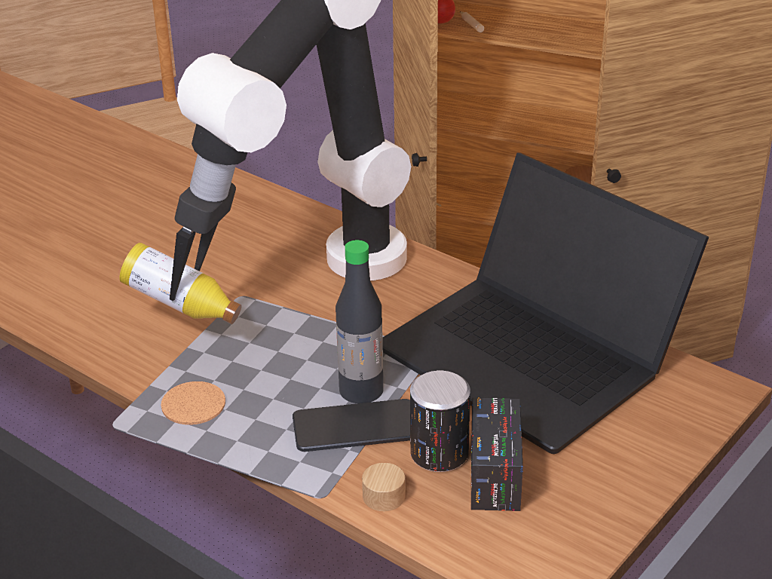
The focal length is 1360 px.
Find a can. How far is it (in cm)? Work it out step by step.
Position in the image: (439, 421)
Edges: (440, 371), (440, 471)
Size in pixels = 471 - 371 = 100 px
Actual size ≈ 12.6 cm
Distance from the camera = focal length × actual size / size in pixels = 1360 × 12.6 / 100 = 171.4 cm
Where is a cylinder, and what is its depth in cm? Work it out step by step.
Position in the image: (383, 486)
Edges: (383, 463), (383, 510)
Size in pixels = 510 - 463 = 47 px
Actual size ≈ 5.9 cm
Distance from the camera = focal length × actual size / size in pixels = 1360 × 5.9 / 47 = 170.7 cm
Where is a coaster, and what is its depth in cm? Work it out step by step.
Position in the image: (193, 402)
Edges: (161, 403), (225, 403)
Size in pixels = 225 - 161 = 64 px
Actual size ≈ 8.5 cm
Distance from the camera = focal length × actual size / size in pixels = 1360 × 8.5 / 64 = 180.6 cm
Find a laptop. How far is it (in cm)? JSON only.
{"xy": [560, 304], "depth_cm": 192.7}
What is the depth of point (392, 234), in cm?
208.5
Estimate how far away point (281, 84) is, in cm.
170.9
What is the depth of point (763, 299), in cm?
325.4
